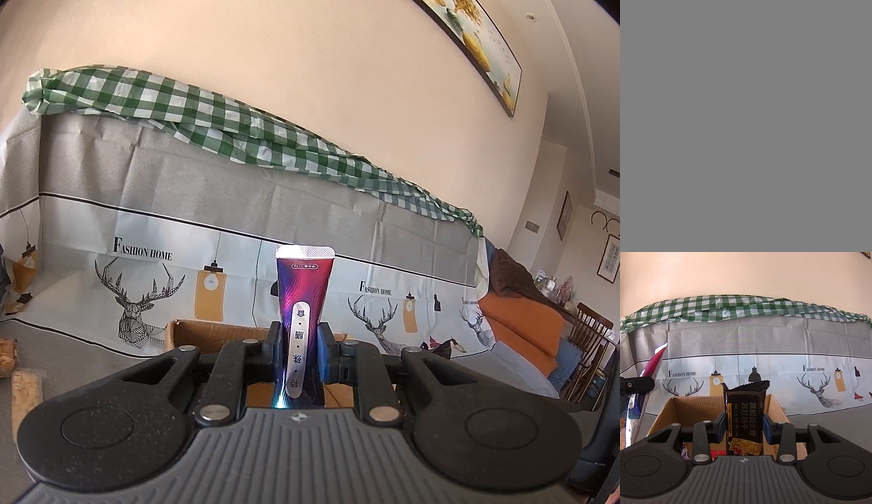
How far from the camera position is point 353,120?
81.2 centimetres

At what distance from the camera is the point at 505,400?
0.056m

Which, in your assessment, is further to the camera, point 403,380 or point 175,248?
point 175,248

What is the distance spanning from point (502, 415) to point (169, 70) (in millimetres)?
808

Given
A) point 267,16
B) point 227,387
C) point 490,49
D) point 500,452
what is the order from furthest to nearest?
1. point 490,49
2. point 267,16
3. point 227,387
4. point 500,452

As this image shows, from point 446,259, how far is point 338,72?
77.6cm

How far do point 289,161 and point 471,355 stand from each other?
2.961 feet

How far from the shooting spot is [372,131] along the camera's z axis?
0.851 metres

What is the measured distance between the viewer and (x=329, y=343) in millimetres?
108

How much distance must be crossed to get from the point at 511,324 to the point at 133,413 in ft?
4.594

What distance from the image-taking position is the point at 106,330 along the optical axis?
38.9 cm

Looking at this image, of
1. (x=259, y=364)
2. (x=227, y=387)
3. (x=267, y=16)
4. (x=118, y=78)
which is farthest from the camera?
(x=267, y=16)

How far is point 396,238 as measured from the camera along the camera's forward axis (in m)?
0.851

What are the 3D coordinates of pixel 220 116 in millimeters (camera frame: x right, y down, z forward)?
(-168, -300, 533)

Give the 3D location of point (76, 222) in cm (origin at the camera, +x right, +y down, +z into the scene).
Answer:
(-41.4, -6.7, 40.9)

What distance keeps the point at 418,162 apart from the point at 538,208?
94.55 inches

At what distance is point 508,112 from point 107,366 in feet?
6.581

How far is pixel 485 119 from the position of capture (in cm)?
112.9

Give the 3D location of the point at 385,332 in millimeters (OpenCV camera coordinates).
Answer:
(239, 208, 785)

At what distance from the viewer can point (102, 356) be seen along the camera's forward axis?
1.097 feet

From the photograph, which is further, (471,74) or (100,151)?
(471,74)

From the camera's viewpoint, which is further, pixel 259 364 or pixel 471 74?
pixel 471 74

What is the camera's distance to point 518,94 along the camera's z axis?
3.916 ft
